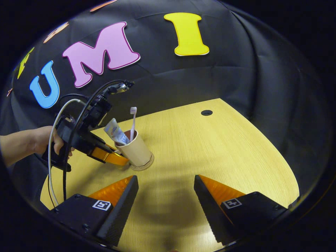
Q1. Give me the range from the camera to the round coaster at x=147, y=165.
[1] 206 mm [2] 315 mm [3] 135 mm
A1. 2

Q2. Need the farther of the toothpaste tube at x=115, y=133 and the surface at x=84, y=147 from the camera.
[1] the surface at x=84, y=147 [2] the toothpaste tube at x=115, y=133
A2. 2

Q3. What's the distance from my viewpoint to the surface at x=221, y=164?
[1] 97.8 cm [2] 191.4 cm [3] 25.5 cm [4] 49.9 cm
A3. 3

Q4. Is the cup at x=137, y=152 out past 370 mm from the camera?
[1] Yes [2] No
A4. 2

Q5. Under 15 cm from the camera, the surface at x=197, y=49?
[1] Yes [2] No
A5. 2

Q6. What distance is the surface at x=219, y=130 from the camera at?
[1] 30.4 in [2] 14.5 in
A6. 2

